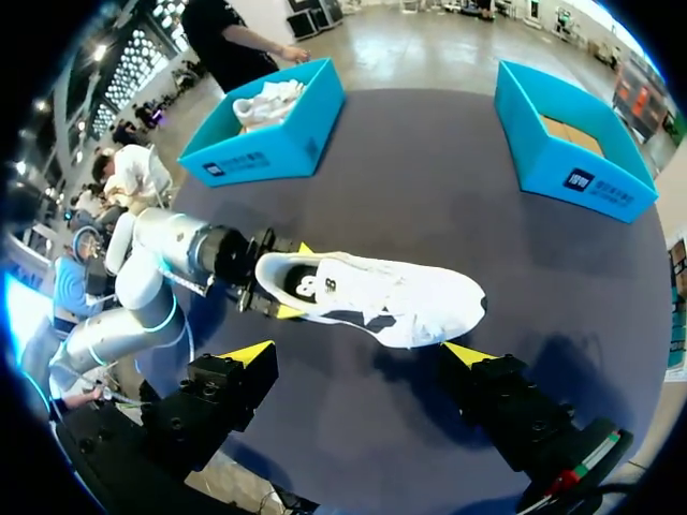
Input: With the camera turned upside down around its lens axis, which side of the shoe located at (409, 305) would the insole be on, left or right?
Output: Right
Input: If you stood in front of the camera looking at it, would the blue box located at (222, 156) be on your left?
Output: No
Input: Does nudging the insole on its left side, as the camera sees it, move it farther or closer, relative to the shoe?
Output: Closer
